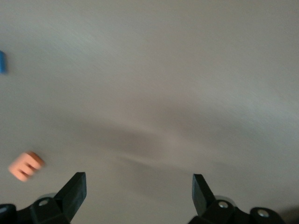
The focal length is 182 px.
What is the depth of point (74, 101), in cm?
20.0
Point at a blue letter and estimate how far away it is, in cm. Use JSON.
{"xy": [2, 62], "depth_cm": 19.2}
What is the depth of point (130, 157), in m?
0.211
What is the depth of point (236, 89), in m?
0.198
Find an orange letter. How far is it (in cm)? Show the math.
Pixel: (25, 165)
Edge pixels: (15, 176), (37, 155)
Apparent span = √((37 − 15)² + (176 − 155)²) = 30 px
True span ≈ 3.7 cm
Depth = focal length × true span ÷ apparent span = 182 × 3.7 ÷ 30 = 22.4 cm
